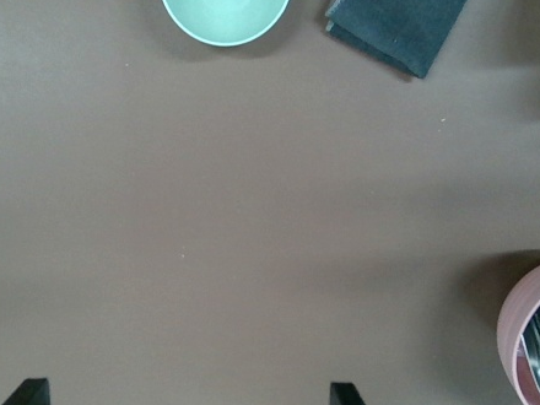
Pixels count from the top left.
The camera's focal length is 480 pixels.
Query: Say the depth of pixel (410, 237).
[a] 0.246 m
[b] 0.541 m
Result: [b] 0.541 m
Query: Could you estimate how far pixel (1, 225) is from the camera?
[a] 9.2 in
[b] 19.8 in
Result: [b] 19.8 in
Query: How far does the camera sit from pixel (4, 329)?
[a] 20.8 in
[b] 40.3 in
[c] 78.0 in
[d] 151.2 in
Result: [a] 20.8 in
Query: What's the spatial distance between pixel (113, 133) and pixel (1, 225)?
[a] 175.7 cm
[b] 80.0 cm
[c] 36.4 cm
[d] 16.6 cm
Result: [d] 16.6 cm
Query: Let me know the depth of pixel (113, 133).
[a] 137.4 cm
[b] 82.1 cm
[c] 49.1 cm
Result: [c] 49.1 cm
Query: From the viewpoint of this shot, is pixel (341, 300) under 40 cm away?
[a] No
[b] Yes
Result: [a] No
